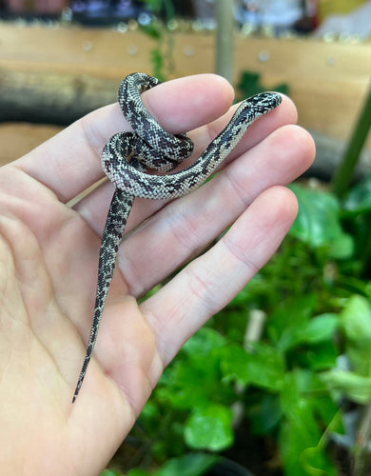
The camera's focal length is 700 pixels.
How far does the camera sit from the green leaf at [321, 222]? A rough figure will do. 16 inches.
